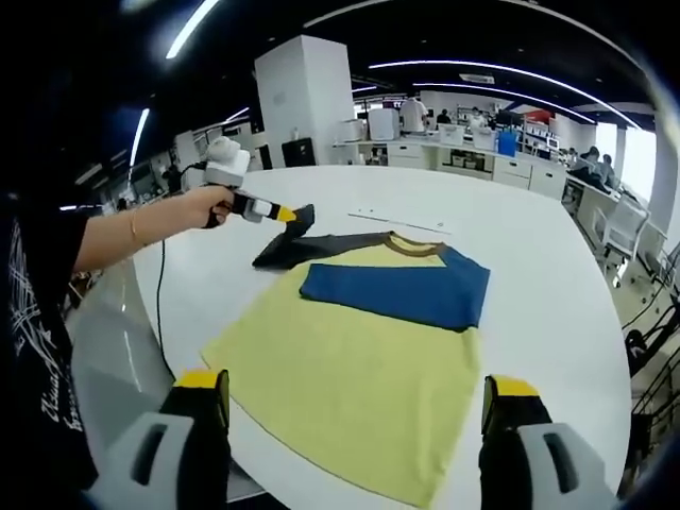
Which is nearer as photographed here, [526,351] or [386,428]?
[386,428]

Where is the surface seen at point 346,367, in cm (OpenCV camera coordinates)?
(-0.6, 12.0, 26.2)

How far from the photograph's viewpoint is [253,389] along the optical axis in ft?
0.80

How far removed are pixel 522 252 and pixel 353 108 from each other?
3.63 metres

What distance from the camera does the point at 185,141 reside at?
13.637 feet

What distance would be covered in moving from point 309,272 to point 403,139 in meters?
2.48

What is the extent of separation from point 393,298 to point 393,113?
251.8 cm

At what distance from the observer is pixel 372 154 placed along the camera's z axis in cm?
311.8

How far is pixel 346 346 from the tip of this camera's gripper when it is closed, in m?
0.17

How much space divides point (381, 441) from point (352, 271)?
0.28 m

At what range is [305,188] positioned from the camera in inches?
34.38

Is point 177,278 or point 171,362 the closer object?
point 171,362

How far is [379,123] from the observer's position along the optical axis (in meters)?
2.13

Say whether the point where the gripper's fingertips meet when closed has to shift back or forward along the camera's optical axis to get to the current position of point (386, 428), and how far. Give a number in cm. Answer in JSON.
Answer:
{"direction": "forward", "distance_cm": 6.7}

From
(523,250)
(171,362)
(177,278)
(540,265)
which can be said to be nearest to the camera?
(171,362)

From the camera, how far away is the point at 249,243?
0.55 meters

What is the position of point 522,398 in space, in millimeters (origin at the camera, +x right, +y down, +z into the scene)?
(74, 55, 64)

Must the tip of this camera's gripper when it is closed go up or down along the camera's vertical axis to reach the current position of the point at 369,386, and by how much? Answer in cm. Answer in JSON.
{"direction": "down", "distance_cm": 8.0}

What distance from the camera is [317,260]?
437 mm

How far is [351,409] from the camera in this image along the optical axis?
0.22 m

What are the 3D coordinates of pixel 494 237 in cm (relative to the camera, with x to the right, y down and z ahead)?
(33.4, -7.9, 44.3)

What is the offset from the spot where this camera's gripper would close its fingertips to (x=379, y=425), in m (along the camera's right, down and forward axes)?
(0.019, 0.111, 0.071)

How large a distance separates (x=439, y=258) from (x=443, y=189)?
0.43 m

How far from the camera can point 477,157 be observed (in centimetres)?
364.8

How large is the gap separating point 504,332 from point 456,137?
2.26 m

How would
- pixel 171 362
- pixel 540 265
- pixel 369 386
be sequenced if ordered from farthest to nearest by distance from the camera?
pixel 540 265 → pixel 171 362 → pixel 369 386

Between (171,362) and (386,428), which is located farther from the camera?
(171,362)
